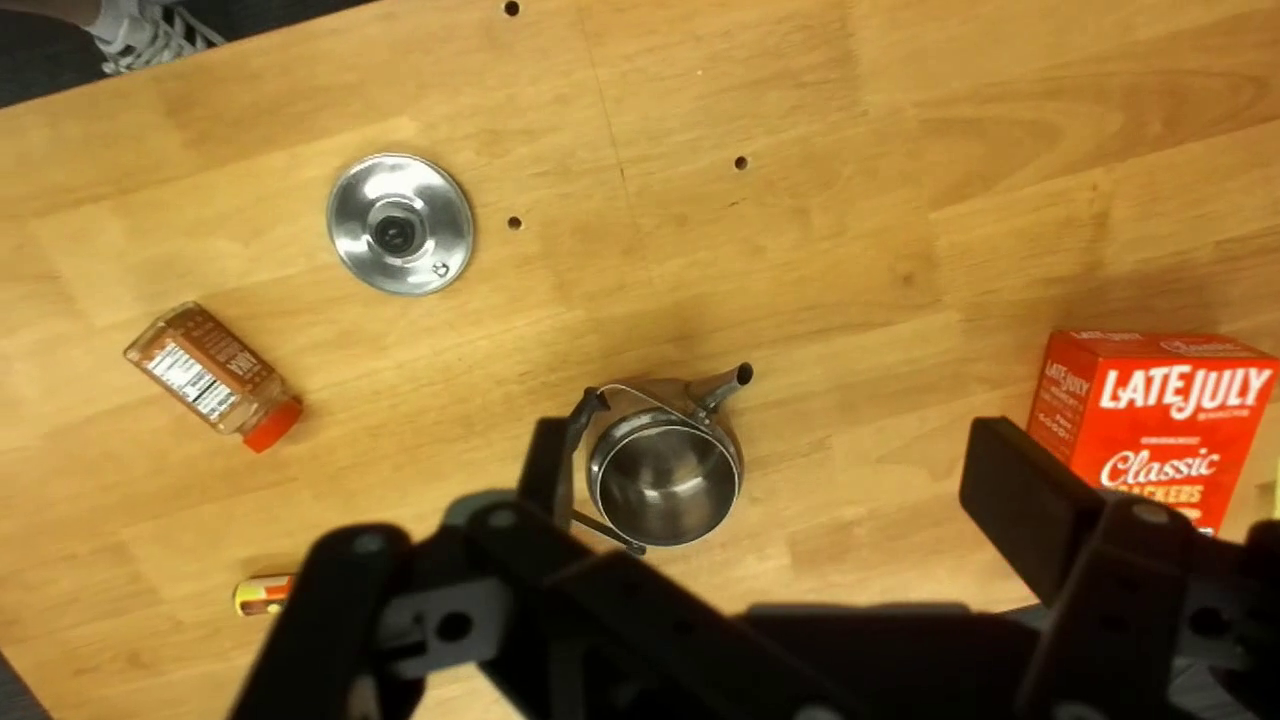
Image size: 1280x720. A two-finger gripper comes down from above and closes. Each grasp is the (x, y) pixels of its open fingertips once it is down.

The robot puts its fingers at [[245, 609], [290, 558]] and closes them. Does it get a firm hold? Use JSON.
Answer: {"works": true}

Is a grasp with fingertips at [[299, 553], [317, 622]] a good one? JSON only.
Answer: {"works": false, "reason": "misses"}

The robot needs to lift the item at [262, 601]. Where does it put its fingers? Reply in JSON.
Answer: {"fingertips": [[259, 562], [277, 606]]}

